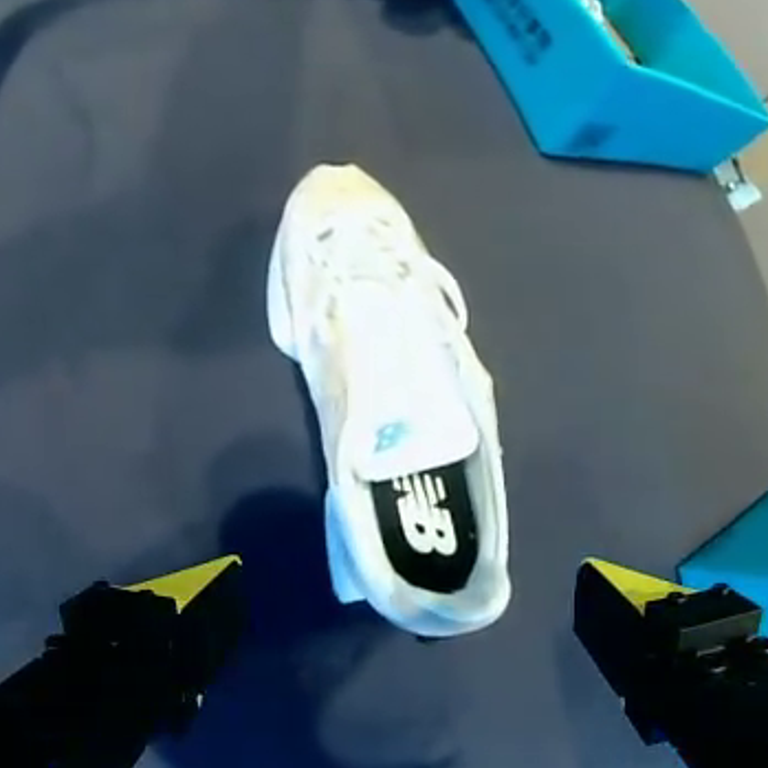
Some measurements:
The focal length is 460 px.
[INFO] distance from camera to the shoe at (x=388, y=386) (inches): 8.2
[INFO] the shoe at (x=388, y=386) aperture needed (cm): 8.6
